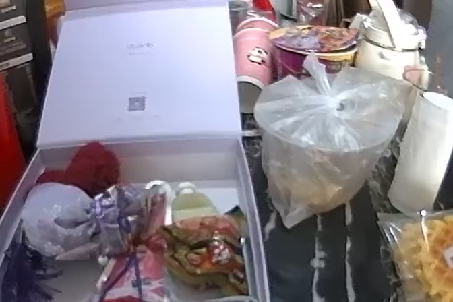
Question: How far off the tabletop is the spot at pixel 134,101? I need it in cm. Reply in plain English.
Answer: The spot at pixel 134,101 is 8.1 cm above the tabletop.

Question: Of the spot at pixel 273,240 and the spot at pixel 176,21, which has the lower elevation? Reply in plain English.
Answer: The one that's lower is the spot at pixel 273,240.

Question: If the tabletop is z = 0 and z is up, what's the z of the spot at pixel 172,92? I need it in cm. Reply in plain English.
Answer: Relative to the tabletop, the height of the spot at pixel 172,92 is 8.5 cm.

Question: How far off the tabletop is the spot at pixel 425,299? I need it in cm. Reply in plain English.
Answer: Relative to the tabletop, the height of the spot at pixel 425,299 is 3.1 cm.

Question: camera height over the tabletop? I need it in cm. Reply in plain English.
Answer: The lens's height over the tabletop is 27.7 cm.

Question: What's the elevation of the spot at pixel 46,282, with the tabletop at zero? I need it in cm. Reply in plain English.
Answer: Measured up from the tabletop, the spot at pixel 46,282 is at 0.0 cm.

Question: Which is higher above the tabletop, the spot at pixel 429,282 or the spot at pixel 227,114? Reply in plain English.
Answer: Of the spot at pixel 429,282 and the spot at pixel 227,114, the spot at pixel 227,114 is higher.

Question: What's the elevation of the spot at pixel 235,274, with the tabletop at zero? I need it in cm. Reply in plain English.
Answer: Relative to the tabletop, the height of the spot at pixel 235,274 is 3.6 cm.

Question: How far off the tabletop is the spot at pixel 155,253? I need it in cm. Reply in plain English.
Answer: Measured up from the tabletop, the spot at pixel 155,253 is at 1.9 cm.

